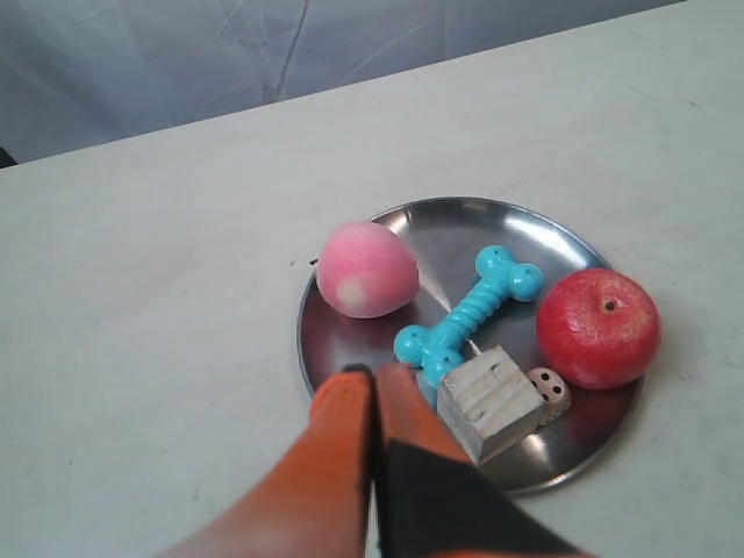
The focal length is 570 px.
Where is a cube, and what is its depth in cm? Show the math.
Location: (491, 402)
Edge pixels: (461, 365), (517, 441)
Size in the image = sqrt((517 - 461)**2 + (441 - 365)**2) = 94 px
Real size ~ 6.0 cm
Distance = focal length * real size / size in the image = 570 * 6.0 / 94 = 36.4 cm
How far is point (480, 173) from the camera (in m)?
0.57
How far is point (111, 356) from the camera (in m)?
0.46
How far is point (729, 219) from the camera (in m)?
0.52
